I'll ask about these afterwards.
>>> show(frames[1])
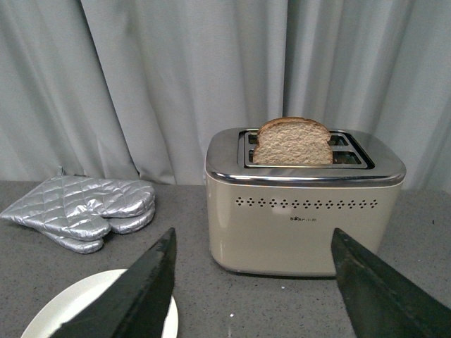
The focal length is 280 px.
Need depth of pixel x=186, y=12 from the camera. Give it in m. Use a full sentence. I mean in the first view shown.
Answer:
Along the camera's viewing axis, pixel x=186, y=12 is 0.444 m out.
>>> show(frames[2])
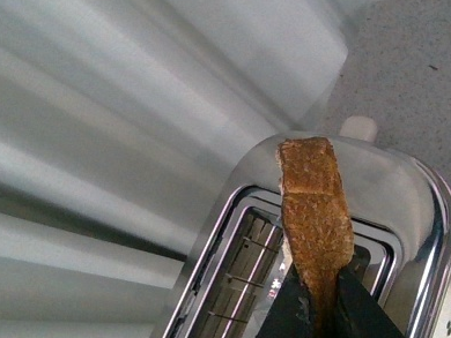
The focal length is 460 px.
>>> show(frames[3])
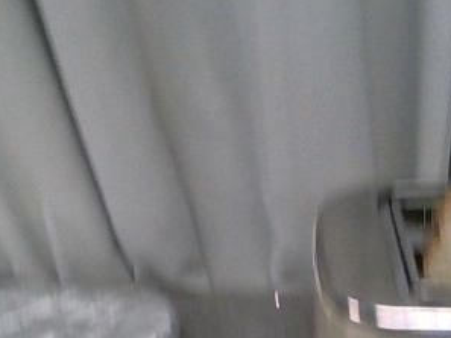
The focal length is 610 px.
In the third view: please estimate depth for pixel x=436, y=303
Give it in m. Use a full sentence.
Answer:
The estimated depth of pixel x=436, y=303 from the camera is 0.306 m.
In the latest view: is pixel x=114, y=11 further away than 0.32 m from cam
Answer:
yes
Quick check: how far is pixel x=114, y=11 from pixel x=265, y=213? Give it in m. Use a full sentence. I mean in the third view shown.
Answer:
The actual distance between pixel x=114, y=11 and pixel x=265, y=213 is close to 0.220 m.
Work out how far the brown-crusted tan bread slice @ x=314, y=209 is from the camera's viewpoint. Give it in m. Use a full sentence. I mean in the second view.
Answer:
By my estimate, the brown-crusted tan bread slice @ x=314, y=209 is 0.096 m from the camera.
